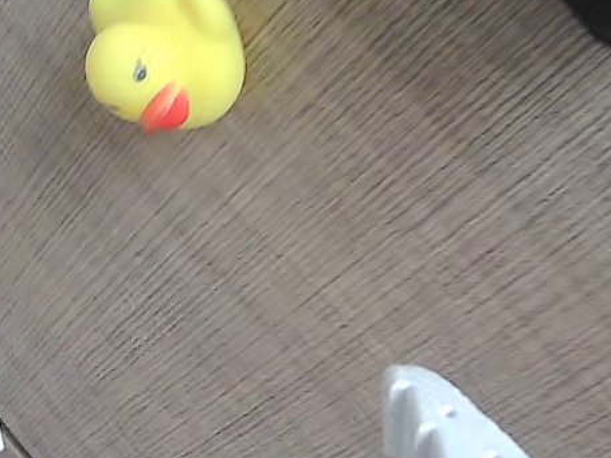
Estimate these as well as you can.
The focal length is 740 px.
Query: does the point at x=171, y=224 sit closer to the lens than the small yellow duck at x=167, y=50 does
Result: No
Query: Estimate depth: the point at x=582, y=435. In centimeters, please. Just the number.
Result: 15.4
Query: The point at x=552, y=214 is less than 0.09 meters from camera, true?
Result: No
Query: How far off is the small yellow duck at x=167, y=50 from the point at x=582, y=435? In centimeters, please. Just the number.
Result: 12.4
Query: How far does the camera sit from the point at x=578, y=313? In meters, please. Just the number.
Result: 0.143
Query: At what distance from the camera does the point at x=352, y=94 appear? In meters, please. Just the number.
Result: 0.146
